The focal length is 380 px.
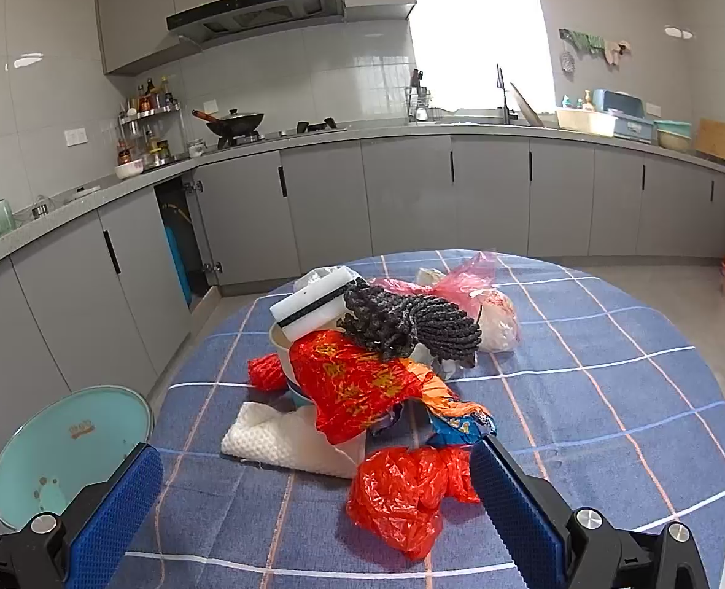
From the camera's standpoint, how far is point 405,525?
0.169 metres

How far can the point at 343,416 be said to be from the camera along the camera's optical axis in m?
0.219

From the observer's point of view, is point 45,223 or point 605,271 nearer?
point 45,223

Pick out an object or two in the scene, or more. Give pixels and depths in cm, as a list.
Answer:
- white sponge block (311, 305): 23.8 cm
- white foam sheet (280, 440): 24.6 cm
- pink bag (471, 277): 33.3 cm
- blue checked cloth (593, 425): 25.4 cm
- crumpled red plastic bag (403, 499): 17.6 cm
- red printed wrapper (354, 385): 21.8 cm

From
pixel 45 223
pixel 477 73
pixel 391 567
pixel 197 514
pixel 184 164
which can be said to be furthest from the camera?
pixel 477 73

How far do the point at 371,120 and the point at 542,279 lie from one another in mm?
1931

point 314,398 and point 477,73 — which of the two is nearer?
point 314,398

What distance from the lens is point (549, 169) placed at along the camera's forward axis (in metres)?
1.720

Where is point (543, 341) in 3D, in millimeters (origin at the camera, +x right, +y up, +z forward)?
(194, -44, 369)

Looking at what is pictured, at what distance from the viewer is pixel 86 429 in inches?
14.30

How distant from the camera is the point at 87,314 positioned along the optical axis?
2.804 feet

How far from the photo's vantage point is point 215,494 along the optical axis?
8.46 inches

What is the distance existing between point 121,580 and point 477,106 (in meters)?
2.537

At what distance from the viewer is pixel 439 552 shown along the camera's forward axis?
177 mm

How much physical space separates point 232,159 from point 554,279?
1.586 m

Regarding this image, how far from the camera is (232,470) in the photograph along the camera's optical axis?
0.236 m

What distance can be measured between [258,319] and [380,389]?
0.873ft

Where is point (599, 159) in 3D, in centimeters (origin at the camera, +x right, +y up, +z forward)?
(130.7, 75.7, 168.4)
